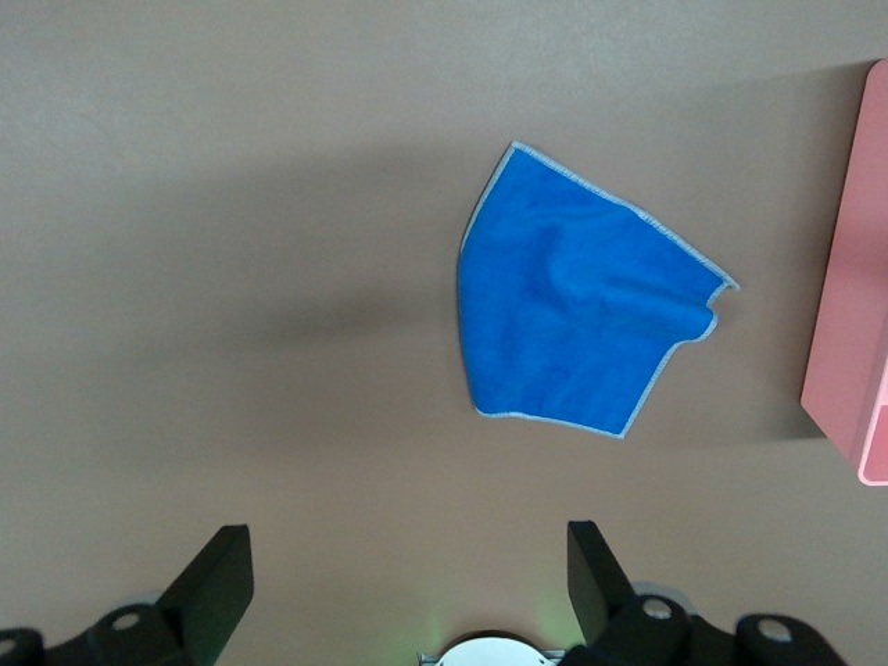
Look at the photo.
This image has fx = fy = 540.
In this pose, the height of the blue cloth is 2.2 cm.
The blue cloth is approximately 21.7 cm in width.
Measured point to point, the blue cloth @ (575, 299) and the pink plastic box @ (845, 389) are 23.2 cm apart.
